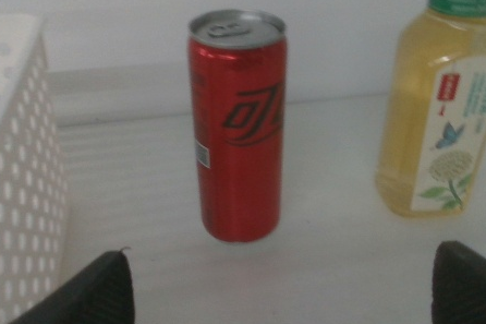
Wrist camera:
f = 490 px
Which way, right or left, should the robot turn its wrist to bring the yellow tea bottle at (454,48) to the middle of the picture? Right.
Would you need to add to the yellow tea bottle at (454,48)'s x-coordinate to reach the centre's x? No.
